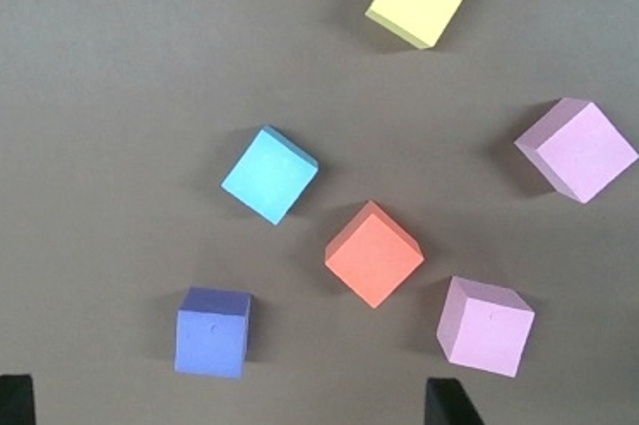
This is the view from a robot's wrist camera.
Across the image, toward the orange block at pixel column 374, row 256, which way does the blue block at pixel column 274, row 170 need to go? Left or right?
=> right
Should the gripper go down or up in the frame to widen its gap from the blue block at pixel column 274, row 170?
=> down
